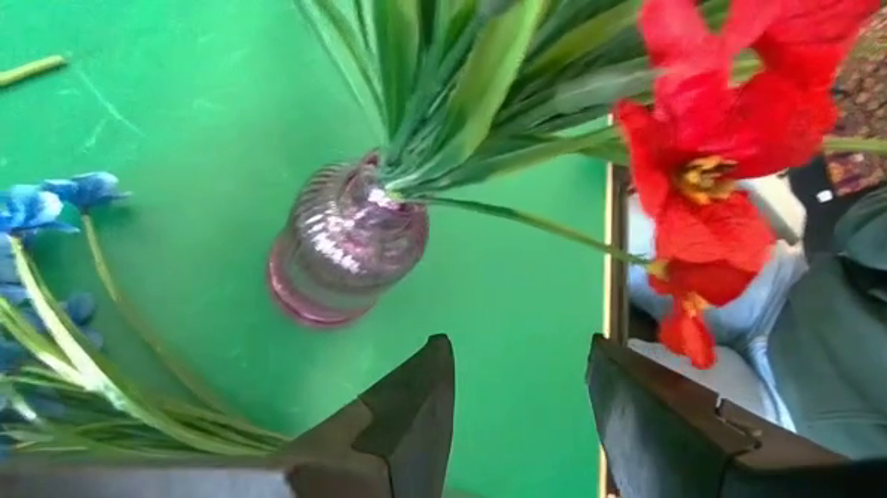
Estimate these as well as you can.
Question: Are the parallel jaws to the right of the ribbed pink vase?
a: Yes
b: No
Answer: a

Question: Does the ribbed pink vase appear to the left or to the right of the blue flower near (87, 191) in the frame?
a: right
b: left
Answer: a

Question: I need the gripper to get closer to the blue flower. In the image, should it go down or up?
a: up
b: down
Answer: a

